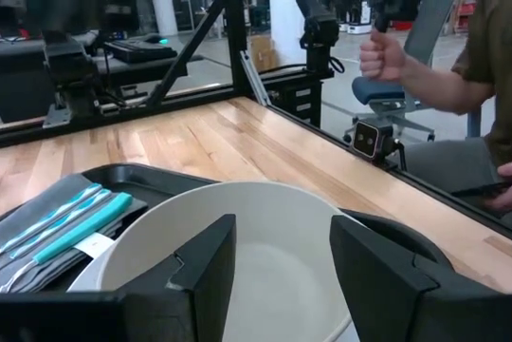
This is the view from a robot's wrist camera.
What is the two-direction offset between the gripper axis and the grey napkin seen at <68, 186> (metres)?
0.253 m left, 0.095 m down
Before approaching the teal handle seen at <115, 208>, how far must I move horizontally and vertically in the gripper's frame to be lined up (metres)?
0.165 m left, 0.095 m down
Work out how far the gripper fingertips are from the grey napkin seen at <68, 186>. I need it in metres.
0.380 m
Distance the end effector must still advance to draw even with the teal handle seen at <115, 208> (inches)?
8.1 in
